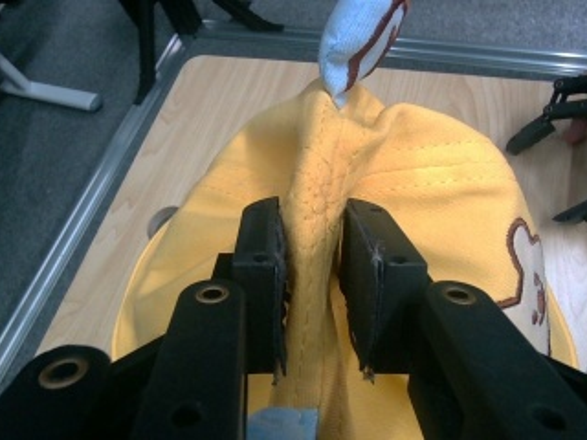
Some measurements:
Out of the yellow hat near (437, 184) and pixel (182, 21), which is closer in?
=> The yellow hat near (437, 184).
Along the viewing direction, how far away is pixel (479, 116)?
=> ~0.427 metres.
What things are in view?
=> A yellow hat with blue and white details, black gripper jaws, a wood-grain board, metal rails, grey carpet and some black and grey equipment parts are in view.
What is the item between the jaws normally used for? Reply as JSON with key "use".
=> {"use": "worn on the head, for example to shade it from the sun"}
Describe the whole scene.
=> A black gripper is pinching the folded fabric of a yellow hat with a light blue, brown-trimmed piece sticking up from it. The hat is on a light wood-grain surface with metal rails along its edges. Dark grey carpet is visible beyond it.
